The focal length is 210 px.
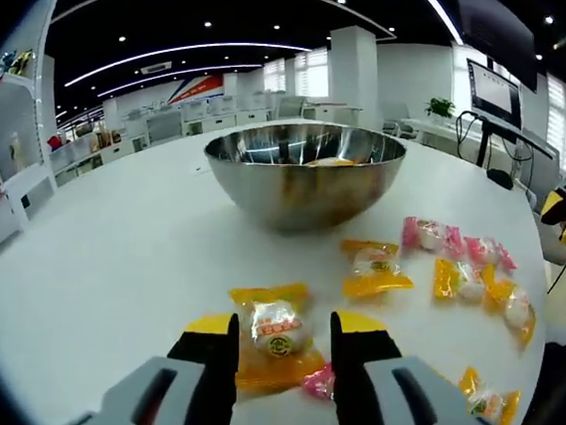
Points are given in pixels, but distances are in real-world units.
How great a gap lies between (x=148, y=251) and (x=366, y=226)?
24.0 cm

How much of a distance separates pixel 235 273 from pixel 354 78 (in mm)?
4322

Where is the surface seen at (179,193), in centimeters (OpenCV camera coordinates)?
(-17.1, -3.1, 31.7)

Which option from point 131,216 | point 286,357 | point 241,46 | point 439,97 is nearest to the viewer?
point 286,357

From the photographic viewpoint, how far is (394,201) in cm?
26.2

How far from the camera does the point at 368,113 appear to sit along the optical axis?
12.054 feet

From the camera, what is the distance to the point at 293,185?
0.129 m

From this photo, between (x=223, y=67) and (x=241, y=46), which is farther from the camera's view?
(x=223, y=67)

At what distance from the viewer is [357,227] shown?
0.708ft

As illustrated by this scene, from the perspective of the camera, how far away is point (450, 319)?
0.104m

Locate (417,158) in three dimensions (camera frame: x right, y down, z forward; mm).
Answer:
(347, -140, 451)

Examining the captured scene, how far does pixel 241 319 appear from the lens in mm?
112

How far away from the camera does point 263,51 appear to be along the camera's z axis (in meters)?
4.928

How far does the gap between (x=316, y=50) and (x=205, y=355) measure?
6321mm

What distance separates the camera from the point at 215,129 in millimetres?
2132

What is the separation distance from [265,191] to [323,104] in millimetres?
3363

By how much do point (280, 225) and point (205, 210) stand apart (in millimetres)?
129

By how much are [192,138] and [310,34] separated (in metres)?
5.059

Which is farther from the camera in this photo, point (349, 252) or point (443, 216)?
point (443, 216)

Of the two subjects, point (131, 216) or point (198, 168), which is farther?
point (198, 168)

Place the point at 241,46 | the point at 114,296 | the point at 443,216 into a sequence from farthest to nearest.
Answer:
the point at 241,46 → the point at 443,216 → the point at 114,296

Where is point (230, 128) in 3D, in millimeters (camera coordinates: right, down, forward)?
(-248, -392, 911)

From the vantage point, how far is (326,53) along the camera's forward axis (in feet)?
13.850
